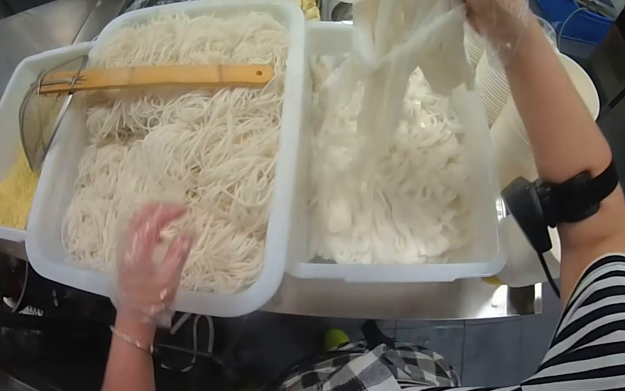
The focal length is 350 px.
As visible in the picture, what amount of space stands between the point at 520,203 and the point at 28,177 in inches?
32.47

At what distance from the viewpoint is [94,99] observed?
50.1 centimetres

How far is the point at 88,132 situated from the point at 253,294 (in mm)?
412

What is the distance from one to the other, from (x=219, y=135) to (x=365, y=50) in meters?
0.241

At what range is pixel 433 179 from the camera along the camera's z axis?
0.526 meters

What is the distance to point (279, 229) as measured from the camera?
0.419 m

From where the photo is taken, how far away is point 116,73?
0.466 m

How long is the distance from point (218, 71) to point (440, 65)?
1.084 feet

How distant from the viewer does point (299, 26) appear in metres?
0.538

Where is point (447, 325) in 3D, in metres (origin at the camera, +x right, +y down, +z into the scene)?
(0.578, 0.552, 1.329)

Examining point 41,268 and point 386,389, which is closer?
point 386,389

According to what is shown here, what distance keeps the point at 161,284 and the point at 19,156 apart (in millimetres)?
594

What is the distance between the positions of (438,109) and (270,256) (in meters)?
0.379

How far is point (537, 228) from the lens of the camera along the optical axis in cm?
27.0

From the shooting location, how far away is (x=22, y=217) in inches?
20.77

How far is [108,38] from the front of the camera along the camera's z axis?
54.0cm

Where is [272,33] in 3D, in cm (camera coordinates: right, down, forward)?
(-6.3, -26.9, 53.0)

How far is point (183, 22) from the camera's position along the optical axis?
55.6cm

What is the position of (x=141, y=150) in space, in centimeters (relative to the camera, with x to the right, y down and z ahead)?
(-25.6, -6.6, 47.6)
